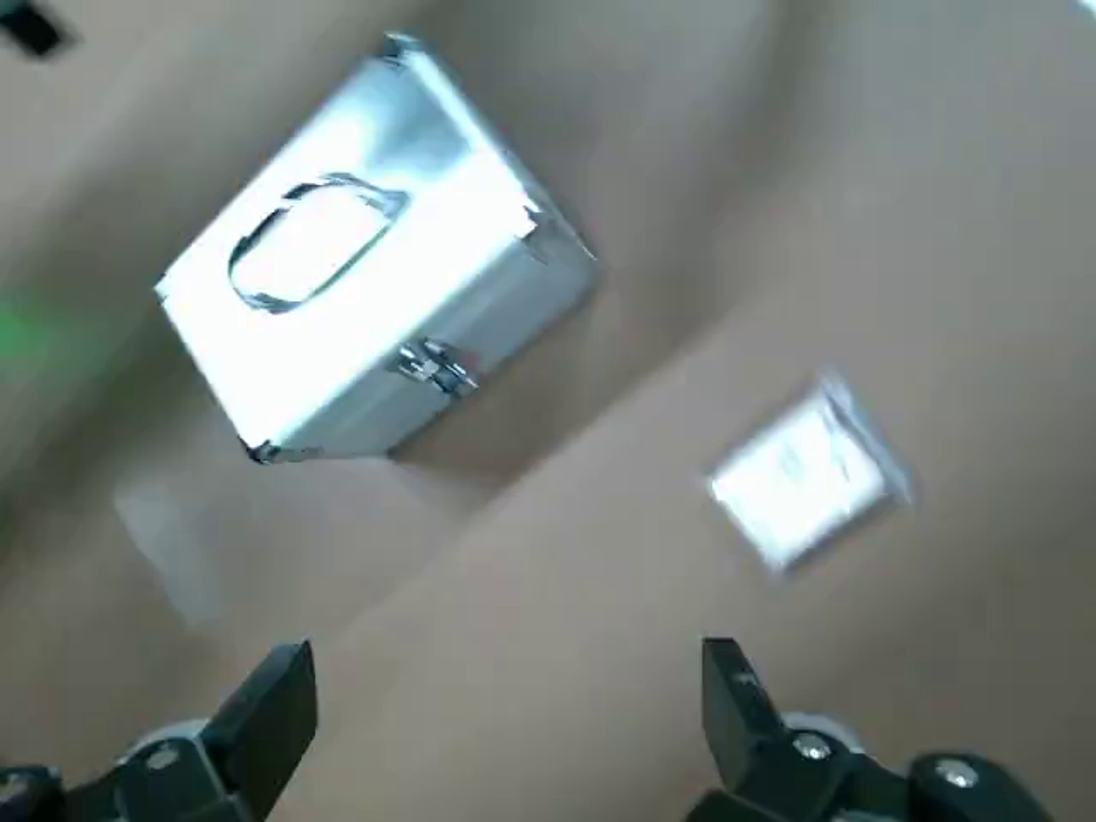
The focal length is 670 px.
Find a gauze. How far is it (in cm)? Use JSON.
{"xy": [809, 471], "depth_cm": 45.9}
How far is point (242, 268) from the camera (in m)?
0.430
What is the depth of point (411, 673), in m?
0.561
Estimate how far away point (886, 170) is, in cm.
45.6
